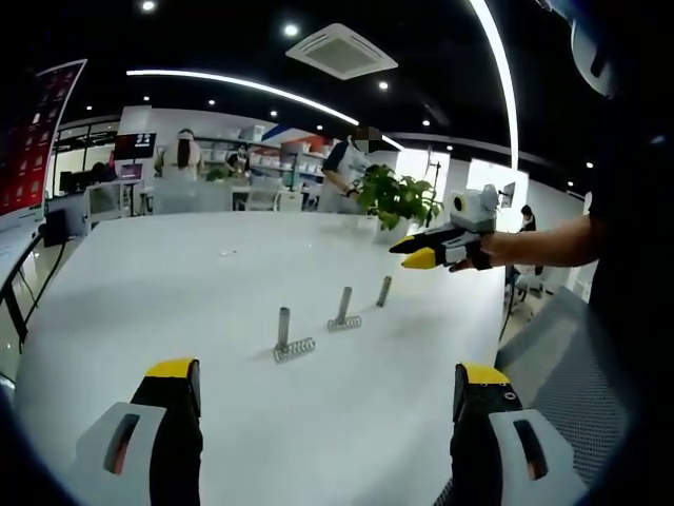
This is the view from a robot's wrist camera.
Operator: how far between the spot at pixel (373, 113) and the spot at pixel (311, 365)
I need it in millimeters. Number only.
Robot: 5232
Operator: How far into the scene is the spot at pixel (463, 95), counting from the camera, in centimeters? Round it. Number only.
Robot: 237
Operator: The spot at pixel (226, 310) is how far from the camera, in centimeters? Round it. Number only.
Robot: 30
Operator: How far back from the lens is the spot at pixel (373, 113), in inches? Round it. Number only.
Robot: 162
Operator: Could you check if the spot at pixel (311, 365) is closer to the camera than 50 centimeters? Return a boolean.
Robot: true
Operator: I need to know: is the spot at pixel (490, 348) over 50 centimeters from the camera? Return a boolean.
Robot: false
